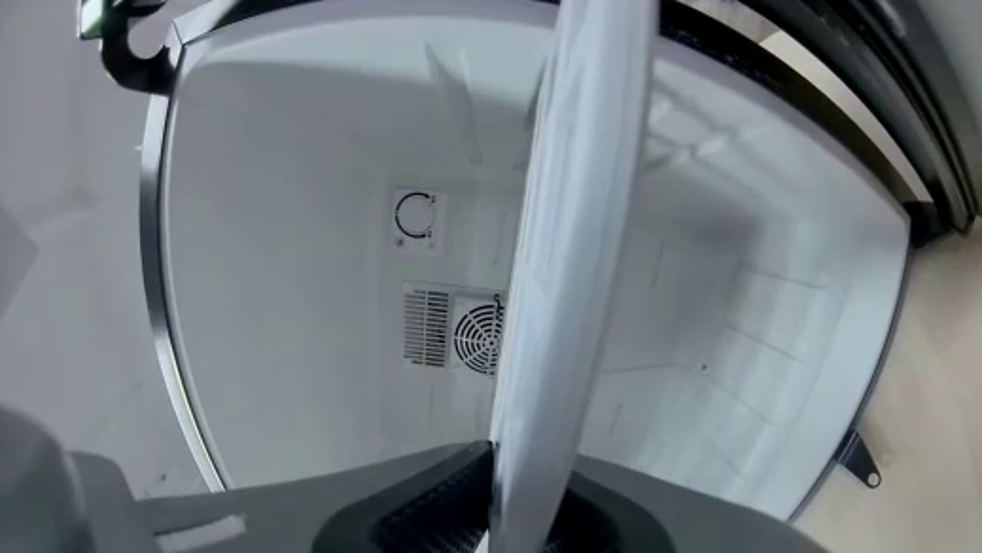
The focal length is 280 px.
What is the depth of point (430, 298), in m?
0.306
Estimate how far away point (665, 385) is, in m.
0.350
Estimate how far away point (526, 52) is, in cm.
7.7
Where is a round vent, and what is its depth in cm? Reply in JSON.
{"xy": [477, 332], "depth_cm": 31.1}
